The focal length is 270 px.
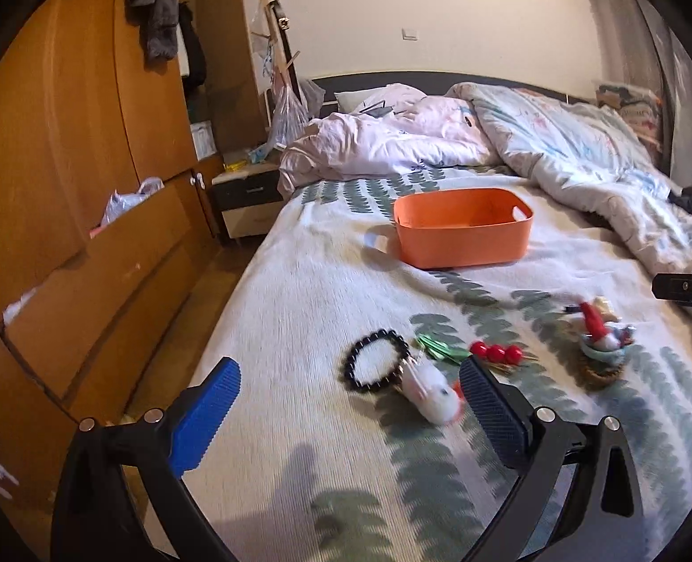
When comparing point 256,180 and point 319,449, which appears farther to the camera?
point 256,180

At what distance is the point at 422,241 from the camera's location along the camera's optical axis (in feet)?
1.096

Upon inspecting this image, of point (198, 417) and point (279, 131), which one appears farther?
point (279, 131)

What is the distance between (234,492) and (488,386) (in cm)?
19.1

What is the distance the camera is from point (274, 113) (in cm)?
104.6

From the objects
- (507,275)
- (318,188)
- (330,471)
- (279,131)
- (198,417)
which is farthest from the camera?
(279,131)

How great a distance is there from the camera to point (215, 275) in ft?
4.187

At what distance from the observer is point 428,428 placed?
0.605ft

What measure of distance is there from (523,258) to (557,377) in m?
0.198

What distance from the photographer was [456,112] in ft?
2.723

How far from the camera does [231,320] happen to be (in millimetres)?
338

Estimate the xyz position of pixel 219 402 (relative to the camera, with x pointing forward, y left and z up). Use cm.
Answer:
(8.7, 4.7, -4.5)

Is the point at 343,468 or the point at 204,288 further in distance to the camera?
the point at 204,288

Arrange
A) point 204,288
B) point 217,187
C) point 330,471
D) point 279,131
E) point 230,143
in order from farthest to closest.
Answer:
1. point 230,143
2. point 217,187
3. point 204,288
4. point 279,131
5. point 330,471

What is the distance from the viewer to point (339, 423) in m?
0.194

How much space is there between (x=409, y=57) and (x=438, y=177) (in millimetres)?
1097

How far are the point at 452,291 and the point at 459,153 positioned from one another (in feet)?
2.093

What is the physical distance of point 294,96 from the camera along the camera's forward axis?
1030 mm

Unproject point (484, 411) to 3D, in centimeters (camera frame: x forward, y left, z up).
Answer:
(8.1, -5.0, -4.7)

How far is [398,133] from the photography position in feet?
2.450

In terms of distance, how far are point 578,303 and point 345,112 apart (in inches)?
50.85

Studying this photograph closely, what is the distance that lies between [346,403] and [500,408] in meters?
0.159

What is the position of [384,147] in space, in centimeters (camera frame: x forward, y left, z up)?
(70.3, -10.8, 37.5)
